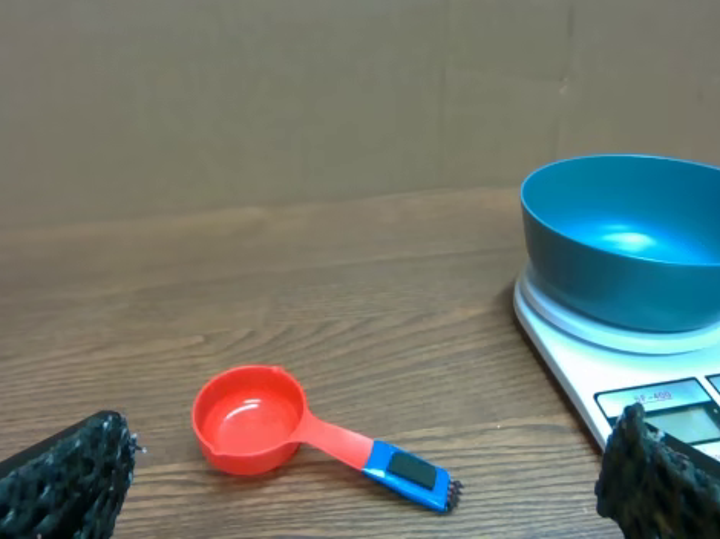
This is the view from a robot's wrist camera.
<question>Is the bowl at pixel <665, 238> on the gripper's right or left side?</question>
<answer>Right.</answer>
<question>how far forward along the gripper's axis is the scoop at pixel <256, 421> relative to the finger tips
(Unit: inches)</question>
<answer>Around 6 inches.</answer>
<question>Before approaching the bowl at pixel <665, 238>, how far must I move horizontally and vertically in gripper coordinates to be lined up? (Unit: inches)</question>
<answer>9 inches to the right / 3 inches down.</answer>
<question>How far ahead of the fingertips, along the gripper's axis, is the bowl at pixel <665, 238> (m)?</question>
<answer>Around 0.29 meters.</answer>
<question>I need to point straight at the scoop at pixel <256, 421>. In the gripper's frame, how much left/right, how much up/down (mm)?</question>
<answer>71 millimeters to the left / 144 millimeters down.</answer>
